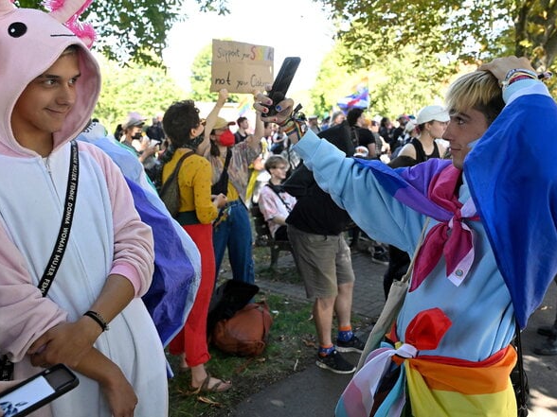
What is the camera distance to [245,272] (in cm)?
496

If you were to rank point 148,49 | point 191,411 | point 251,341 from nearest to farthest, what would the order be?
point 191,411, point 251,341, point 148,49

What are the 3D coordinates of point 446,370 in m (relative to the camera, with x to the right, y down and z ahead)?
(0.57, 0.55, 1.79)

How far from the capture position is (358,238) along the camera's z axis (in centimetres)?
820

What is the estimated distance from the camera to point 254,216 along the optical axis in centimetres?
731

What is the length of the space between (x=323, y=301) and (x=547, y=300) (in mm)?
3198

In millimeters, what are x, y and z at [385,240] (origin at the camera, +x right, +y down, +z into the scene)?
(480, 145, 2368)

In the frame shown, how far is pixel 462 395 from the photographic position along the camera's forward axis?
69.6 inches

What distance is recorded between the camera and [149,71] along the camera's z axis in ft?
173

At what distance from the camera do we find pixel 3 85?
1492 millimetres

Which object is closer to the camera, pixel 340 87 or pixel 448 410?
pixel 448 410

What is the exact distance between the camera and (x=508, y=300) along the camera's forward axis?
1775mm

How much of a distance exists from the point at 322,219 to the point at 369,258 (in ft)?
12.9

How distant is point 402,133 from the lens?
1621 centimetres

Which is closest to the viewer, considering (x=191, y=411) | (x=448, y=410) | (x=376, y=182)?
(x=448, y=410)

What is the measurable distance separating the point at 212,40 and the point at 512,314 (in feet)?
9.48

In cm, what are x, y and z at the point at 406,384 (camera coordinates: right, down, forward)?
(46, 63, 189)

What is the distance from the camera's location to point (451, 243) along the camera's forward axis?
182cm

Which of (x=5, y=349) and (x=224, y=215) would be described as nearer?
(x=5, y=349)

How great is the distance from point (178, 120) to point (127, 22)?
355 centimetres

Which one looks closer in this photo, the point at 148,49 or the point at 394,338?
the point at 394,338

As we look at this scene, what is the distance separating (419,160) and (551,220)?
3168 millimetres

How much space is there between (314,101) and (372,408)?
4064 centimetres
